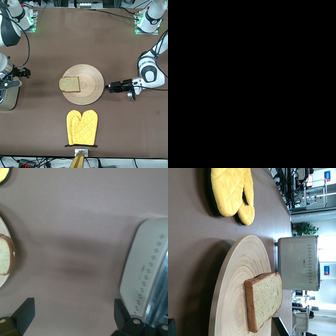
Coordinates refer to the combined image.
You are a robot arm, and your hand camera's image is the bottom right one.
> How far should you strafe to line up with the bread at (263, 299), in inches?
Looks like 3.0 inches to the right.
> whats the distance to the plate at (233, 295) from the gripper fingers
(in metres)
Close to 0.123 metres.
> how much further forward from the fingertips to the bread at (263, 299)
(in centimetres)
The bread at (263, 299): 20.3 centimetres.
